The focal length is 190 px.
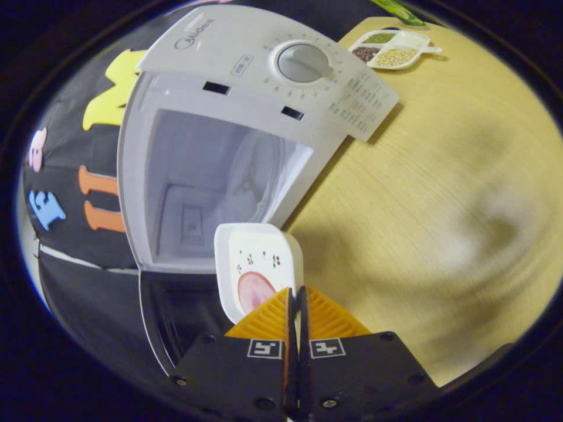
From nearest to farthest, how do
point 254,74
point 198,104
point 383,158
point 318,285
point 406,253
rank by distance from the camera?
point 254,74 → point 198,104 → point 406,253 → point 383,158 → point 318,285

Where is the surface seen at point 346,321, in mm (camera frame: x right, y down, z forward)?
(37, 73, 87)

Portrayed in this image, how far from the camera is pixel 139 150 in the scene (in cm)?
13.3

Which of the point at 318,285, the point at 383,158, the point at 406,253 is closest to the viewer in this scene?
the point at 406,253

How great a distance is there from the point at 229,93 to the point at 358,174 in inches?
6.86

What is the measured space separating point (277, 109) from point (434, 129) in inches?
6.37

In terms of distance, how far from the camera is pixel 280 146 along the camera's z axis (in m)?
0.289

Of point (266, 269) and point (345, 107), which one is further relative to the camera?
point (266, 269)

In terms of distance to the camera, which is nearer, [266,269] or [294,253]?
[294,253]

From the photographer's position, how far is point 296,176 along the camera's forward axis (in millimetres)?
239

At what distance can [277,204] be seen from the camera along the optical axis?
27.4 centimetres

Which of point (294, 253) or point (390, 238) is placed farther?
point (390, 238)

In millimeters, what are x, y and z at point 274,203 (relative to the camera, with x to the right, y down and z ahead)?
(-10, -12, 278)

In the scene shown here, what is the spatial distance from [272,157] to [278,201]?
0.301ft

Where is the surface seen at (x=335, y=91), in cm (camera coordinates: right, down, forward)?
(4.4, -11.5, 12.3)

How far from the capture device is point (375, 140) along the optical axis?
0.190 metres

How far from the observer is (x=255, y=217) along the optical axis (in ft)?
1.062

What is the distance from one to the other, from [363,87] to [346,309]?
0.281m

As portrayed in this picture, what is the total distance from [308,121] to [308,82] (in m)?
0.068

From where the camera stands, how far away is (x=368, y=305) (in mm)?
173

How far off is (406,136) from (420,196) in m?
0.076

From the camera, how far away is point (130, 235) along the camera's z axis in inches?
8.18

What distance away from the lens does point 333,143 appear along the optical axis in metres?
0.211
